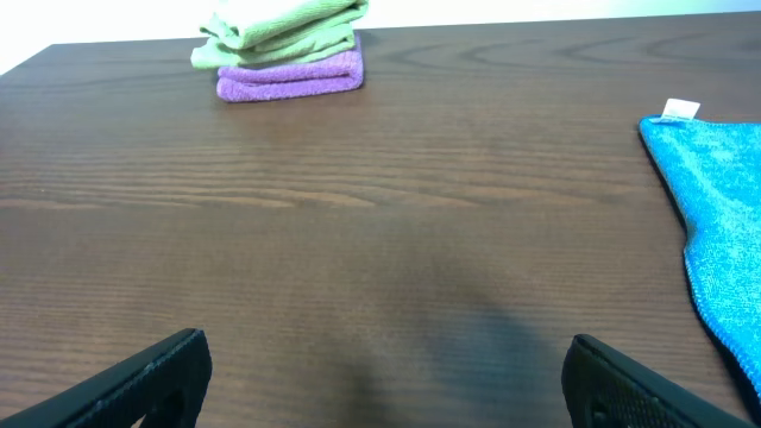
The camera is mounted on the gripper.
The side-to-side move that centers the gripper on the purple cloth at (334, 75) is 5 cm to the left.
Depth-wise, along the approach, the small white tag lies in front of the fingers by 27 cm.
The purple cloth appears at a camera distance of 40 cm.
Aligning the claw with the small white tag in the gripper's frame takes 26 cm to the right and 1 cm up.
